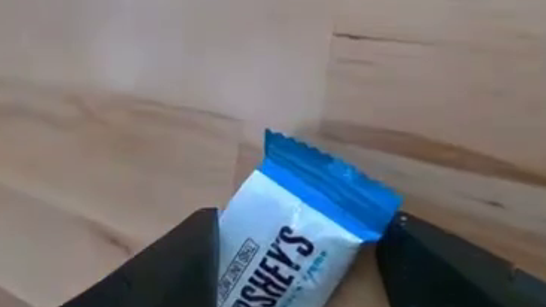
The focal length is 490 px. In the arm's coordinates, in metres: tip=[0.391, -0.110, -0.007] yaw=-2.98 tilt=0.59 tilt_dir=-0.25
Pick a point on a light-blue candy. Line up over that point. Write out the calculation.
Light-blue candy: at (276, 279)
Where the gripper would land: (310, 227)
Offset right in the image ≈ 0.000 m
Offset up in the image ≈ -0.008 m
Image right, in the arm's axes = (cos(yaw), sin(yaw)) = (cos(-2.98), sin(-2.98)) = (-0.987, -0.161)
Image up, in the arm's axes = (-sin(yaw), cos(yaw)) = (0.161, -0.987)
Move = offset right · image right + offset up · image up = 0.000 · (-0.987, -0.161) + (-0.008) · (0.161, -0.987) = (-0.001, 0.008) m
Goal = tip + move = (0.391, -0.110) + (-0.001, 0.008) = (0.390, -0.102) m
Distance to move = √((-0.001)² + 0.008²) = 0.008 m
Already lined up (within 0.02 m)? 0.008 < 0.02, so yes
